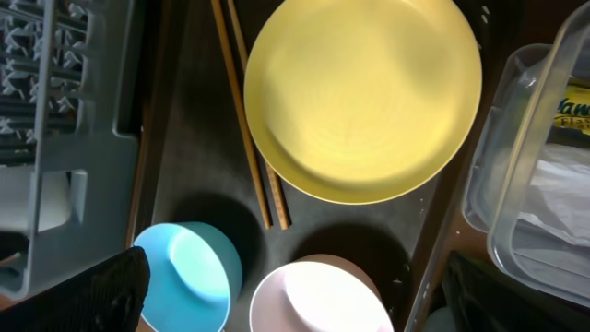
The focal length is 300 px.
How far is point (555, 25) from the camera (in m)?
0.205
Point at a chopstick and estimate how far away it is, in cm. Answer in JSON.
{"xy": [224, 40], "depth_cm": 28.6}
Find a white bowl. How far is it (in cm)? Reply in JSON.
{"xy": [316, 295], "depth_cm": 27.6}
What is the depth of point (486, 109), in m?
0.220
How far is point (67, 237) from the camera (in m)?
0.295
